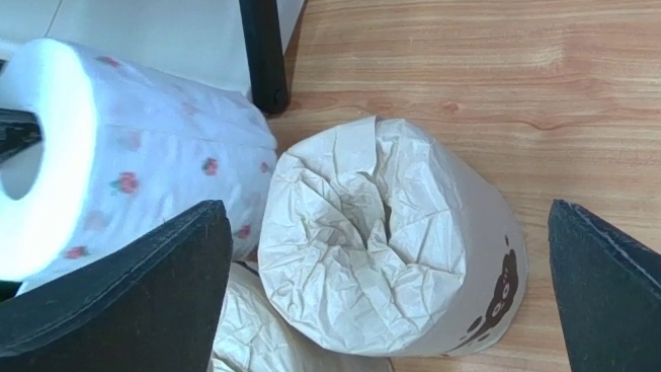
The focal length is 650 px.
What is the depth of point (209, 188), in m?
0.306
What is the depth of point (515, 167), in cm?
38.3
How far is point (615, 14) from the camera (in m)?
0.387
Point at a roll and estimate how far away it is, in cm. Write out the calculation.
Position in the image: (394, 248)
Edges: (386, 356), (403, 120)
Size in pixels = √((403 - 386)² + (356 - 120)²) = 237 px
Actual size ≈ 9.9 cm
Depth = focal length × actual size / size in pixels = 650 × 9.9 / 237 = 27.2 cm
